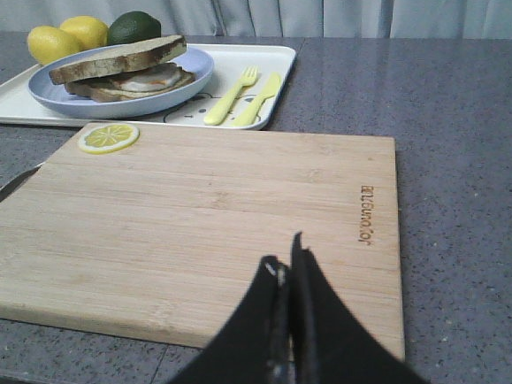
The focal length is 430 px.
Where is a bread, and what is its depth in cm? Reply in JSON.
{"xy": [138, 56], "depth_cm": 48.1}
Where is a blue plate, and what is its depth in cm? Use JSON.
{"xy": [195, 60], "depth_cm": 61.9}
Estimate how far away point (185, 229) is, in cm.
33.0
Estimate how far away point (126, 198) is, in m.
0.365
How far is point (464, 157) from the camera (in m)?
0.424
